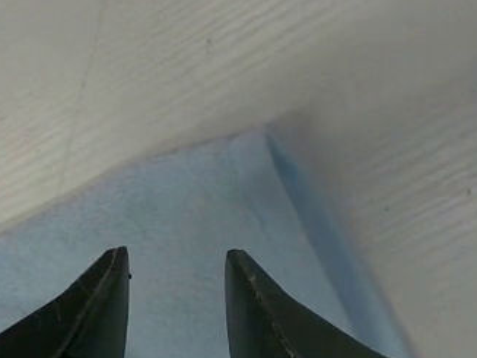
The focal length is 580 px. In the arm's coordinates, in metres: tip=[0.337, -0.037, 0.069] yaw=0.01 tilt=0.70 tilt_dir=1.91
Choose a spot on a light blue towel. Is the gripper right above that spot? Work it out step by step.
Light blue towel: at (180, 208)
Spot straight below the gripper: (221, 209)
Offset right in the picture ≈ -0.015 m
Offset up in the picture ≈ -0.001 m
Picture right, in the arm's axes = (cos(yaw), sin(yaw)) = (cos(0.01), sin(0.01)) = (1.000, 0.010)
Picture up, in the arm's axes = (-sin(yaw), cos(yaw)) = (-0.010, 1.000)
Move = offset right * picture right + offset up * picture up = -0.015 * (1.000, 0.010) + (-0.001) * (-0.010, 1.000) = (-0.015, -0.001) m
Goal = tip + move = (0.337, -0.037) + (-0.015, -0.001) = (0.322, -0.038) m
Length of the move = sqrt((-0.015)^2 + (-0.001)^2) = 0.015 m
Lined up (within 0.02 m)? 0.015 < 0.02, so yes
